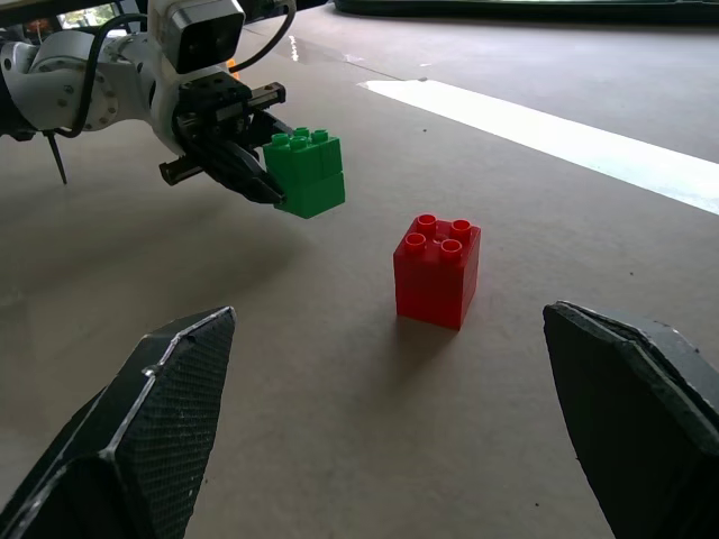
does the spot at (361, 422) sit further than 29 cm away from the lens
No.
